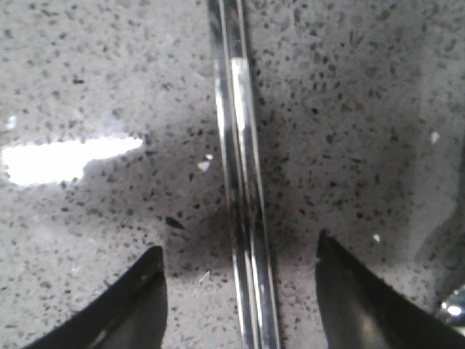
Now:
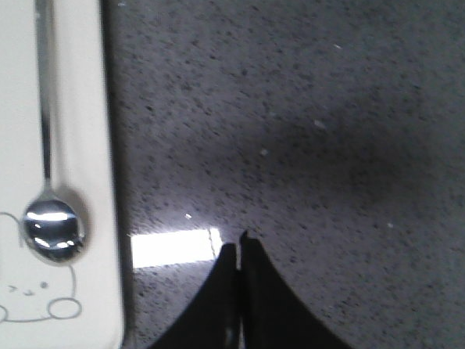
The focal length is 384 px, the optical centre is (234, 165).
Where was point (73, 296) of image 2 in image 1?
out of view
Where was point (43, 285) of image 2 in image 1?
out of view
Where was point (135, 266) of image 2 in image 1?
out of view
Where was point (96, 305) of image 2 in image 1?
out of view
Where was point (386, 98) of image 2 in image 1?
[302, 183]
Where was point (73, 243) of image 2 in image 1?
out of view
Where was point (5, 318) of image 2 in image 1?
out of view
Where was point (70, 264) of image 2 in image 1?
out of view
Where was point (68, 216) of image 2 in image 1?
out of view
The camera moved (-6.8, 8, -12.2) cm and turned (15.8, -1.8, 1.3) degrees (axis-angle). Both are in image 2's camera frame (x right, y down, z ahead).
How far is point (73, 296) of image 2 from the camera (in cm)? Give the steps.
Same point in image 1: out of view, so can't triangulate
Depth by eye ≈ 24.1 cm
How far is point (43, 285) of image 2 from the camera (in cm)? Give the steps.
Same point in image 1: out of view, so can't triangulate
Depth by eye ≈ 24.1 cm
